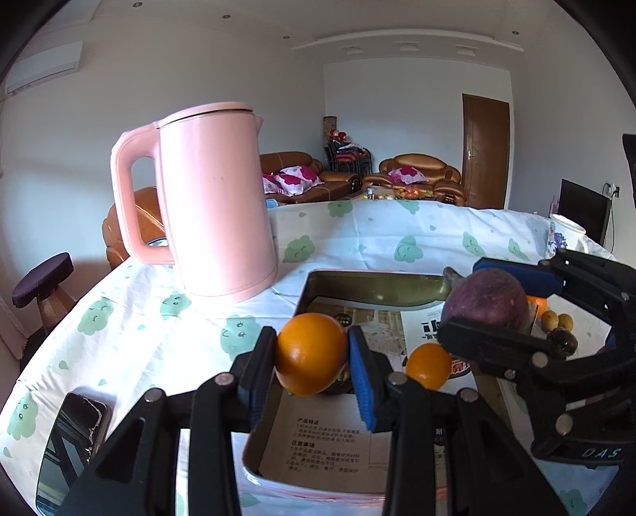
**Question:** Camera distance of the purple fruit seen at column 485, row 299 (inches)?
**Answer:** 3.3 inches

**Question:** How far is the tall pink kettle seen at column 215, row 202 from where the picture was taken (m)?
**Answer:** 0.231 metres

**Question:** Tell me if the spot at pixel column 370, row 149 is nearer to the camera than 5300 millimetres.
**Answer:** yes

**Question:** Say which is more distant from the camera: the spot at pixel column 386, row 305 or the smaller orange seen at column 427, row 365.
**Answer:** the spot at pixel column 386, row 305

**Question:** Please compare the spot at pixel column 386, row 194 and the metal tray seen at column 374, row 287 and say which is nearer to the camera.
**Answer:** the metal tray seen at column 374, row 287

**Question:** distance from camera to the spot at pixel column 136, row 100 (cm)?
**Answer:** 137.4 centimetres

